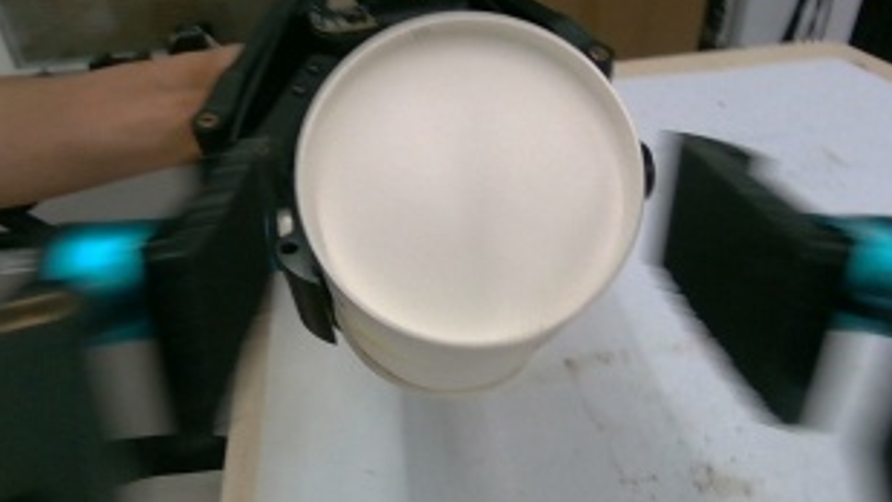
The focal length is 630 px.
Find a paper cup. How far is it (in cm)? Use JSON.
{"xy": [471, 163], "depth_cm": 9.7}
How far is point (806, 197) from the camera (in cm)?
38.9
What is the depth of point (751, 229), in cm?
7.8
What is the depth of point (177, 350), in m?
0.07
